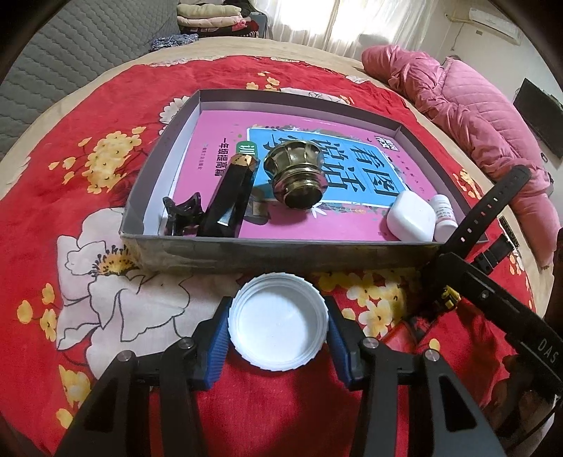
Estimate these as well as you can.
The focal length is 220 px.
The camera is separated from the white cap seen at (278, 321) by 102 mm.
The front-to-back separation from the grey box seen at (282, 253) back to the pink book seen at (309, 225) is 39 mm.
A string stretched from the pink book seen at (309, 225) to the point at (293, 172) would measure 39 mm.
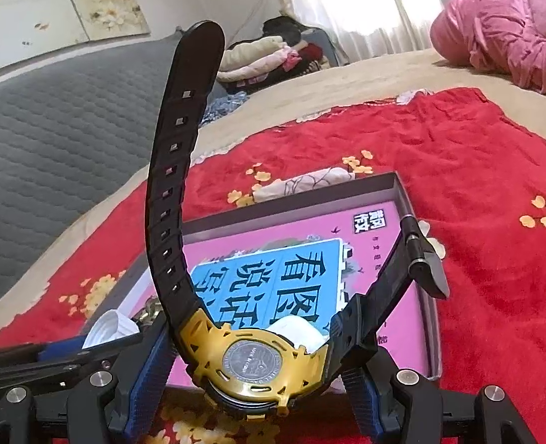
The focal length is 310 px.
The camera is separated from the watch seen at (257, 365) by 106 mm.
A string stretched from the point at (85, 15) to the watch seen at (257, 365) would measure 1818 mm.
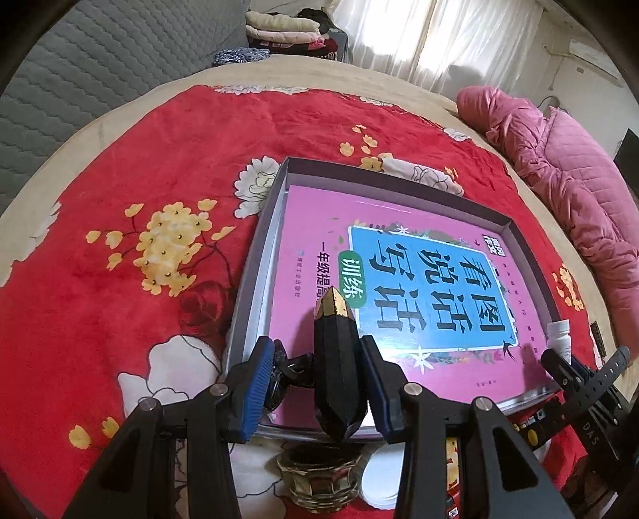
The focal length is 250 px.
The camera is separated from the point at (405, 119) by 446 mm.
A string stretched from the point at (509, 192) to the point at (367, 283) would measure 443 mm.
